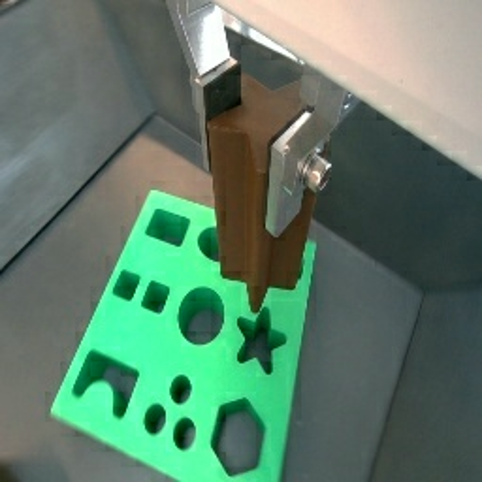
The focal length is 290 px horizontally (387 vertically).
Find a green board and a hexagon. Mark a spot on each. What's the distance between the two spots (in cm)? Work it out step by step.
Green board: at (164, 369), depth ≈ 30.8 cm
Hexagon: at (238, 435), depth ≈ 32.3 cm
Gap in the image plane ≈ 9.8 cm
Depth gap = 32.3 − 30.8 = 1.5 cm
Distance = √(gap in the image plane² + depth gap²) = √(9.8² + 1.5²) = 9.9 cm
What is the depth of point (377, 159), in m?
0.341
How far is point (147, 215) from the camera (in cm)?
39.3
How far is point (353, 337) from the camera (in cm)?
36.9
